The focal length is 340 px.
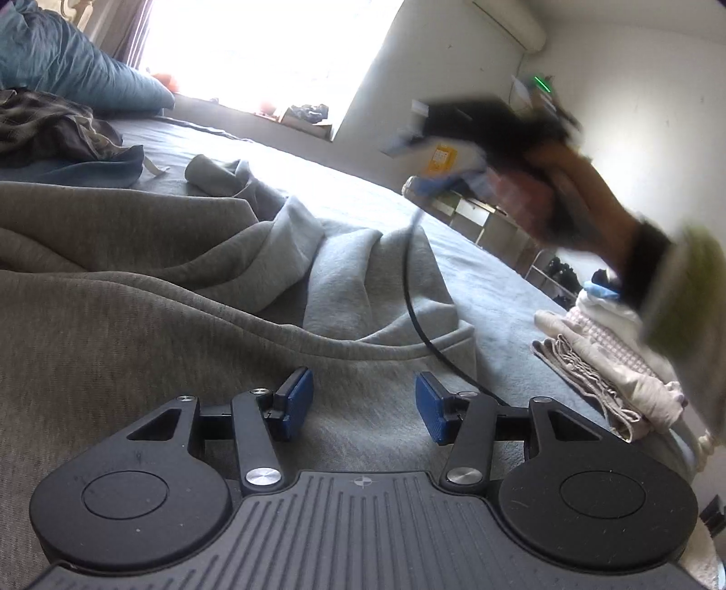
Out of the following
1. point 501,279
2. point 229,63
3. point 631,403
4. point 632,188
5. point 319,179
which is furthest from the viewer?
point 229,63

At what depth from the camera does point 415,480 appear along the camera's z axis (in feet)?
0.201

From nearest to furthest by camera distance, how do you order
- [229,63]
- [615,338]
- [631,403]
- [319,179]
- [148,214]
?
[148,214] → [631,403] → [615,338] → [319,179] → [229,63]

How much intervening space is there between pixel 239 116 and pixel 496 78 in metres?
1.970

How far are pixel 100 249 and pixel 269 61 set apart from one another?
2690 millimetres

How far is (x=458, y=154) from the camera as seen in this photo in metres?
2.317

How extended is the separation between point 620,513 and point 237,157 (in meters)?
0.937

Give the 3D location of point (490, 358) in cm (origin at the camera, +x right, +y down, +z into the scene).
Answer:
(12.2, 5.7, 31.5)

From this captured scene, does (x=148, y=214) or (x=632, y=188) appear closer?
(x=148, y=214)

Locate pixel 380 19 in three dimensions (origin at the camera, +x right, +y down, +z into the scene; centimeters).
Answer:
(11.1, -200.7, 182.9)

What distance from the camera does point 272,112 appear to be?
210.4 centimetres

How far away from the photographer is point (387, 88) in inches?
77.76

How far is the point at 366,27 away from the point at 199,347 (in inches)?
111.43

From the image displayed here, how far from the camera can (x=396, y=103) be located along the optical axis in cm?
204.7

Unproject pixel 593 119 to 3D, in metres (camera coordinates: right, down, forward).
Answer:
(1.534, -1.217, 1.681)

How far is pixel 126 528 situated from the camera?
0.039 m

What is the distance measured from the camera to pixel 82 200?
127 millimetres

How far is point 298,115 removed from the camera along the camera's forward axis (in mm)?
2054

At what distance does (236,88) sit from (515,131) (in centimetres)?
253.0

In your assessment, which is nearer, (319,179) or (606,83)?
(319,179)

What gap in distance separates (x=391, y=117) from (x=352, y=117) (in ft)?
0.889

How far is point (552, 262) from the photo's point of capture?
1750 mm

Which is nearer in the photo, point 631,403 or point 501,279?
point 631,403
